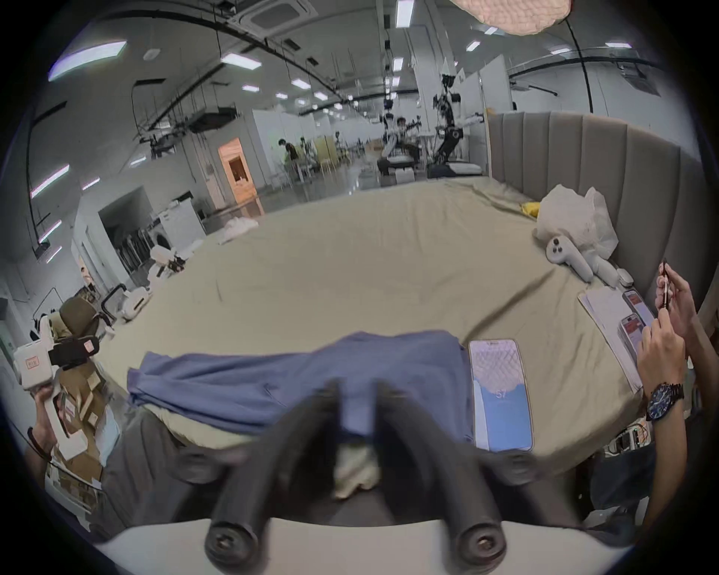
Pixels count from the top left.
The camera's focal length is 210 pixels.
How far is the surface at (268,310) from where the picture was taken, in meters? About 0.458 m
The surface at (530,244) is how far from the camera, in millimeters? About 460 mm
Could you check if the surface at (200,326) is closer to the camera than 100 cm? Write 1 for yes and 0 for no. 1
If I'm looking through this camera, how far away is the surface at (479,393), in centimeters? About 22.3 cm
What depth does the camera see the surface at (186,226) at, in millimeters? About 2136 mm
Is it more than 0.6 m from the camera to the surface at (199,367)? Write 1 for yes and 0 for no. 0
